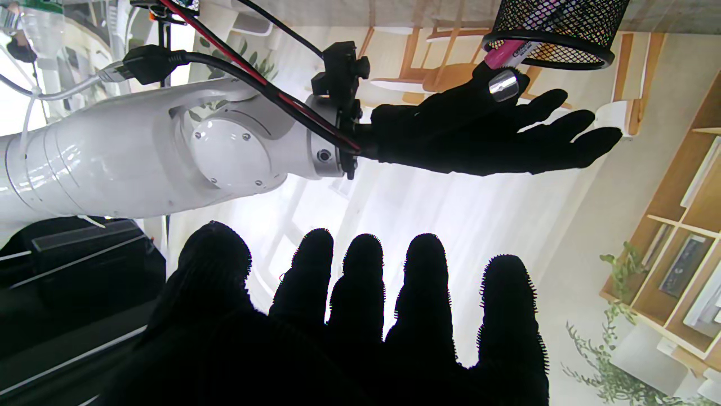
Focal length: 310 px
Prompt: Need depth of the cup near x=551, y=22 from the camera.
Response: It's roughly 20.2cm from the lens.

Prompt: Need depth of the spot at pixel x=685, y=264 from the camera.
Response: It's roughly 35.1cm from the lens.

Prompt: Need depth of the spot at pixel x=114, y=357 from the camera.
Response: It's roughly 229.6cm from the lens.

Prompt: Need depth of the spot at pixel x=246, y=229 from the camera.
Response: It's roughly 102.7cm from the lens.

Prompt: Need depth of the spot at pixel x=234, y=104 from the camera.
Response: It's roughly 25.4cm from the lens.

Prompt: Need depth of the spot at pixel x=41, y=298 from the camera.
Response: It's roughly 247.4cm from the lens.

